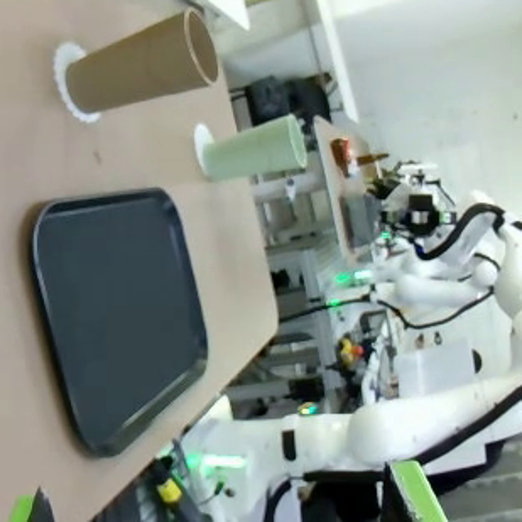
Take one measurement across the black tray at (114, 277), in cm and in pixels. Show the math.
Actual size ≈ 26.1 cm
Opposite edges: (95, 197), (148, 423)
Size in the image = √((148 - 95)² + (423 - 197)²) = 232 px
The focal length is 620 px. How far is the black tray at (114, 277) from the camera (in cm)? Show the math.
Distance = focal length × actual size / size in the image = 620 × 26.1 / 232 = 69.8 cm
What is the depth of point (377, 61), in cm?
456.2
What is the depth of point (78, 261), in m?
0.629
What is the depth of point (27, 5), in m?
0.617
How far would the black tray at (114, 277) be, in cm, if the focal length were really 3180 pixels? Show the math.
Distance = focal length × actual size / size in the image = 3180 × 26.1 / 232 = 357.8 cm
